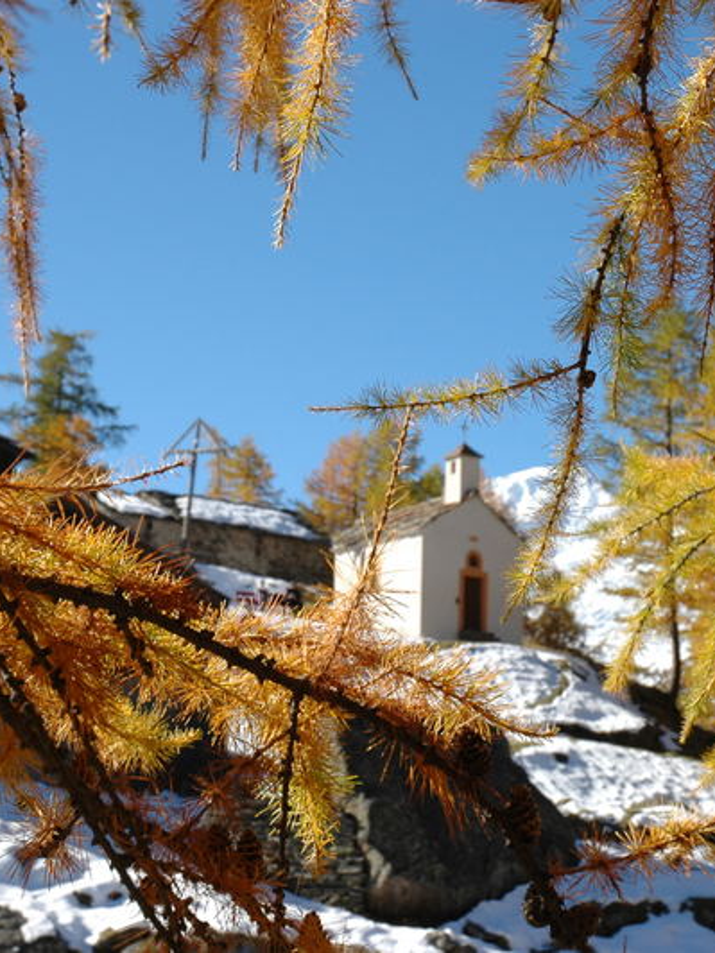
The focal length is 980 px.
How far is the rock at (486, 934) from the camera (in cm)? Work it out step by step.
Edge pixels: (461, 926), (511, 947)
True size ≈ 30.2 cm
Apparent size = sqrt((511 - 461)^2 + (947 - 926)^2) = 54 px
Distance from the camera = focal length * true size / apparent size = 980 * 30.2 / 54 = 548.1 cm
